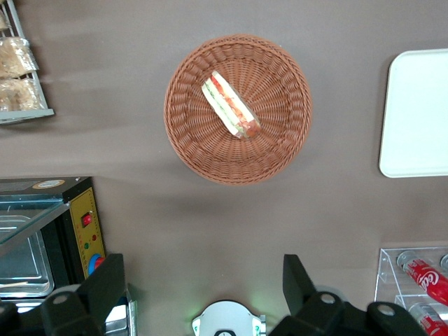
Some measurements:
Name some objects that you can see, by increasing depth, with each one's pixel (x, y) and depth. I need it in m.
- plastic-wrapped bread: [235, 115], 0.480 m
- plastic-wrapped bread: [17, 59], 0.531 m
- gray wire rack: [12, 28], 0.544 m
- plastic-wrapped bread: [15, 94], 0.544 m
- brown wicker basket: [267, 78], 0.557 m
- red soda bottle: [432, 281], 0.569 m
- red soda bottle: [428, 318], 0.585 m
- clear plastic tray: [26, 268], 0.591 m
- white tray: [414, 141], 0.597 m
- clear plastic tray: [393, 285], 0.701 m

